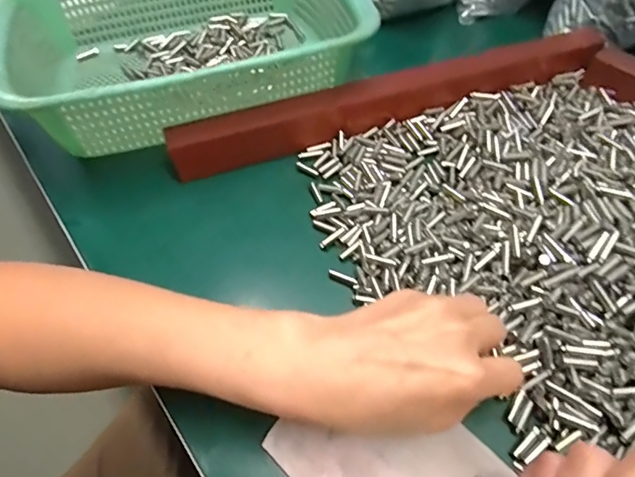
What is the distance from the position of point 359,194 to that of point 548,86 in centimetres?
22.2

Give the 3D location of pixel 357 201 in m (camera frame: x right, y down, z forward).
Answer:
(0.031, -0.028, 0.343)

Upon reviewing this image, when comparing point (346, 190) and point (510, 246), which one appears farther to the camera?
point (346, 190)

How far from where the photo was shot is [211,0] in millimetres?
471

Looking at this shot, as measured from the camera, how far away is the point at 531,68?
1.325 ft

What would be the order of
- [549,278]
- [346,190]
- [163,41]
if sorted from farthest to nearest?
[163,41]
[346,190]
[549,278]

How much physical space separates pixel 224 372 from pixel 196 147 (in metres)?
0.193

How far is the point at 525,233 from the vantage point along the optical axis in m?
0.292

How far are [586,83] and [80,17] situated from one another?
0.488 metres

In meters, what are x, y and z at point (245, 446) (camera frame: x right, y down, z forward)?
(-0.040, 0.116, 0.248)

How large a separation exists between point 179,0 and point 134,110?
205 millimetres

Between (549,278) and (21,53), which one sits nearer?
(549,278)

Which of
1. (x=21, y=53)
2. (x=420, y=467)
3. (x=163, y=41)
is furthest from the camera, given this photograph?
(x=163, y=41)

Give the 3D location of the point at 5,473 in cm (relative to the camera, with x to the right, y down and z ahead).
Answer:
(-29.7, 22.4, 42.2)

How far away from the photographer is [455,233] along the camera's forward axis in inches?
11.75

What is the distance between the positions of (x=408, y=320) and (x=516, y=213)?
5.55 inches

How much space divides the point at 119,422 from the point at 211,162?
0.287 m

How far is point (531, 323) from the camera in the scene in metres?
0.266

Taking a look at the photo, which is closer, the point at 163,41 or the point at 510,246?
the point at 510,246

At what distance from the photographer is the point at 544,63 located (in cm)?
40.5

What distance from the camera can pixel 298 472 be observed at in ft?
0.781

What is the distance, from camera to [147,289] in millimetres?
241

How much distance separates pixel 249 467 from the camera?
0.243 metres
